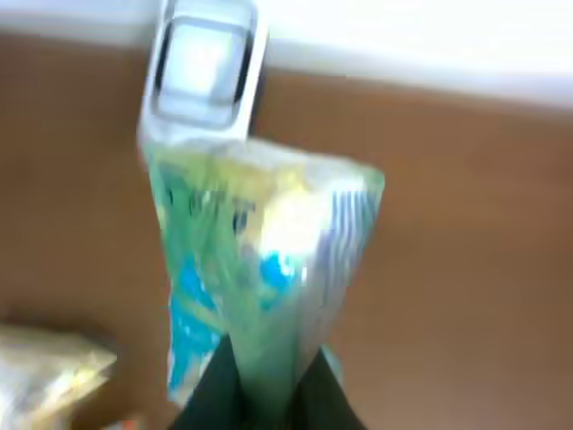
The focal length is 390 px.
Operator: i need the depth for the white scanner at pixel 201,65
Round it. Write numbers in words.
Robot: Thirty-one centimetres
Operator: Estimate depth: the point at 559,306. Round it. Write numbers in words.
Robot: Thirty-four centimetres
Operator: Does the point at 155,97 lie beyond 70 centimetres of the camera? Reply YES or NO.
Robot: NO
